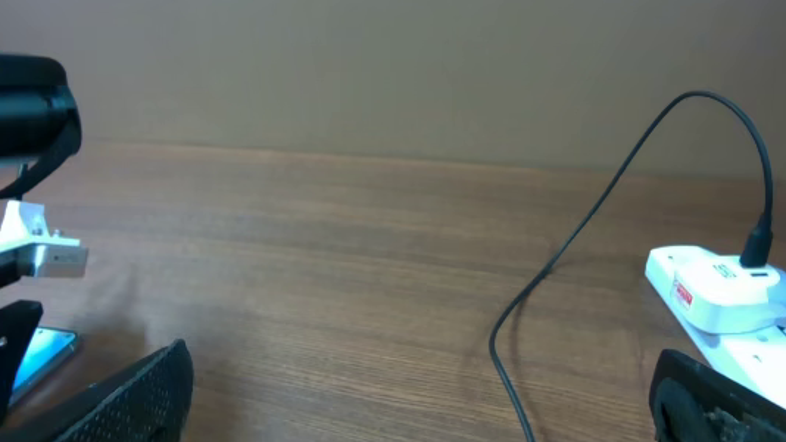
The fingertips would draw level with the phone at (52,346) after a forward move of 7.7 inches.
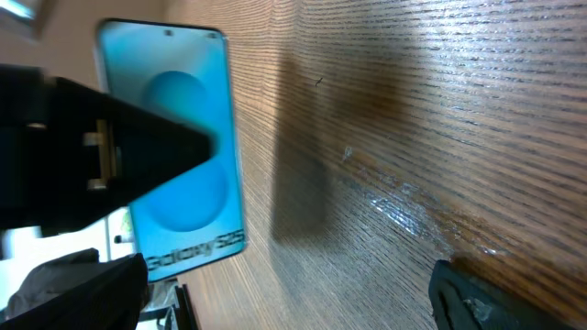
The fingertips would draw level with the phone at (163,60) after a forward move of 3.7 inches.
